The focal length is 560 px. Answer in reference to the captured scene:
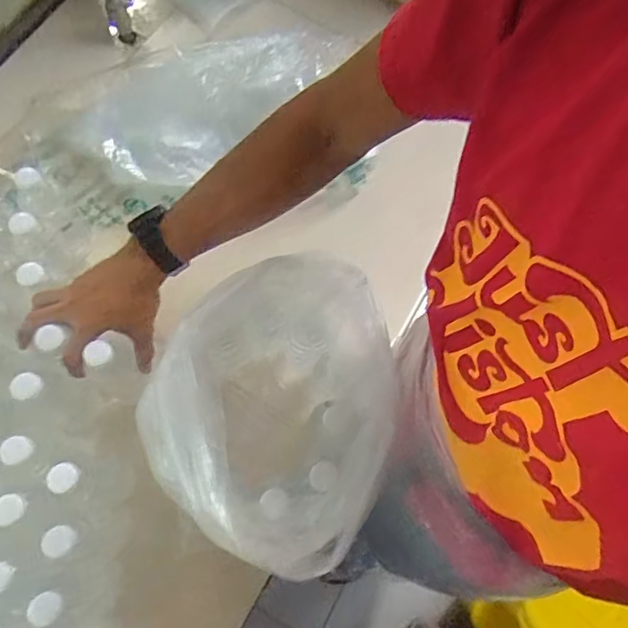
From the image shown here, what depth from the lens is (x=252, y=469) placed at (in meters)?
0.702

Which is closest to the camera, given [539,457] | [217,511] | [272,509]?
[539,457]

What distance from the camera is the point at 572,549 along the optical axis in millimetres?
333

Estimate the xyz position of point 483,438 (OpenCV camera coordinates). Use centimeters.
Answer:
(11.9, 8.7, 38.9)

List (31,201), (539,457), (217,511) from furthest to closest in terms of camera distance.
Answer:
(31,201) > (217,511) > (539,457)

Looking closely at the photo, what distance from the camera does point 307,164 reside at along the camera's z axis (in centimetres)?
49.8

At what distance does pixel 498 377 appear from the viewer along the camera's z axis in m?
0.382

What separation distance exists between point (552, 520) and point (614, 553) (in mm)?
47

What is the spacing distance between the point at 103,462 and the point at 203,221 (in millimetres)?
337

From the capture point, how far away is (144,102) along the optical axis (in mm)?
756

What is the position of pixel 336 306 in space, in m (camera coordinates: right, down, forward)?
(0.023, -0.008, 0.566)

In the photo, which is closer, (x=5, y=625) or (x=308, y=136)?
(x=308, y=136)

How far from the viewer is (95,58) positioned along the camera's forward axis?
0.934 metres

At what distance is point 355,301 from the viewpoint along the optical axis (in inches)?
22.29

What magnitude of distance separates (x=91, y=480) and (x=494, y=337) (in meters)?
0.512

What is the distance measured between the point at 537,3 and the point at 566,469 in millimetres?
240

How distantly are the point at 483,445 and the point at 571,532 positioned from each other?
0.078 m

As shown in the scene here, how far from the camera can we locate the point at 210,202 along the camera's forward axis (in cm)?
52.4

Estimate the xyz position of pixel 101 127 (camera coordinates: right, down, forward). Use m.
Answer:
(-0.292, -0.256, 0.763)

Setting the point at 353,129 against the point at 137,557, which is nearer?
the point at 353,129

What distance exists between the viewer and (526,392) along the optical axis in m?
0.347

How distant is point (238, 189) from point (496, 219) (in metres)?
0.263

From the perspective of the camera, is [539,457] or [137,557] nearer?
[539,457]
